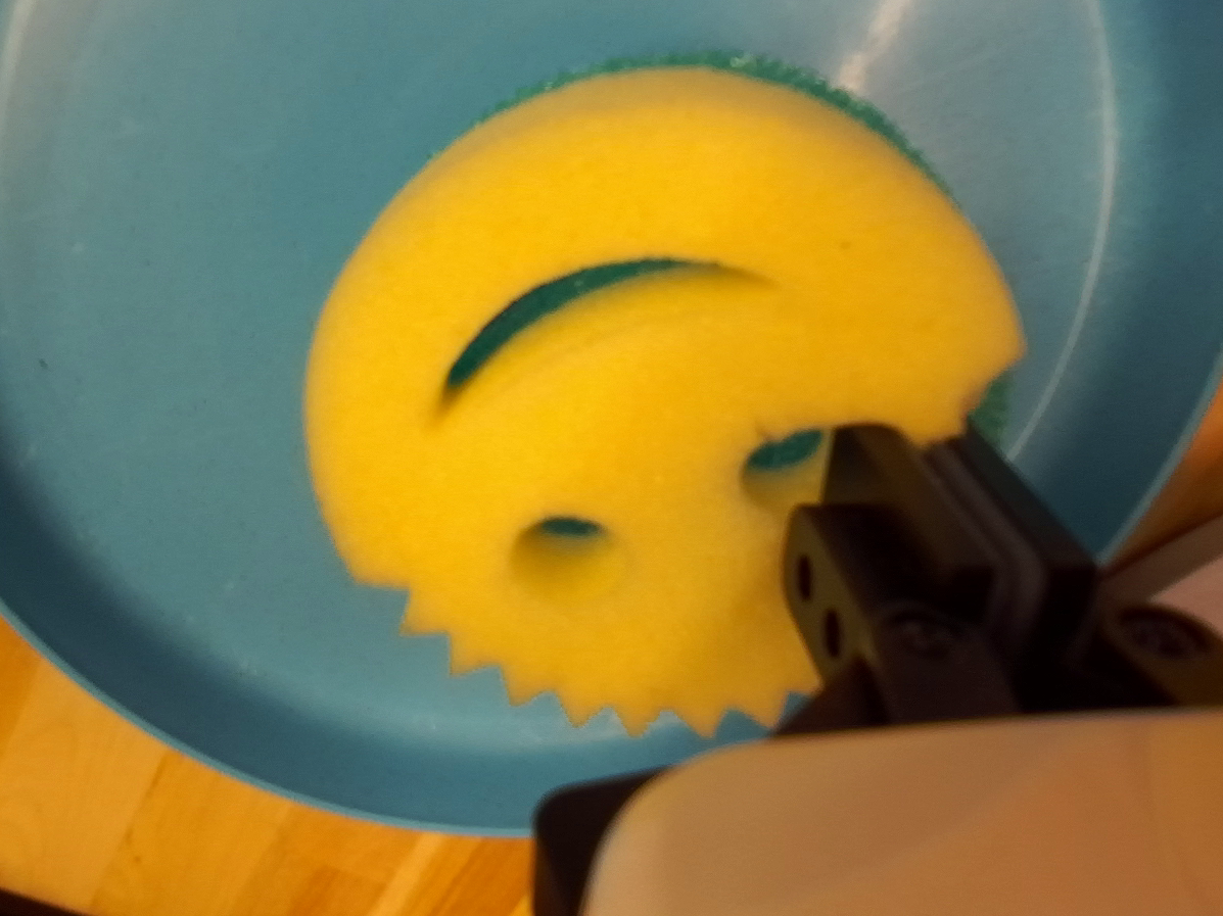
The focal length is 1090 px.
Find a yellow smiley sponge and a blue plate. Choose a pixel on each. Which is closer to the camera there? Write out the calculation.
Yellow smiley sponge: at (672, 280), depth ≈ 13.9 cm
Blue plate: at (121, 146), depth ≈ 19.9 cm
Comparison: 13.9 < 19.9
Closer: yellow smiley sponge
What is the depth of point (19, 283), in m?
0.21
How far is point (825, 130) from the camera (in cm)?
12.6
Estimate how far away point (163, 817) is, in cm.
28.4
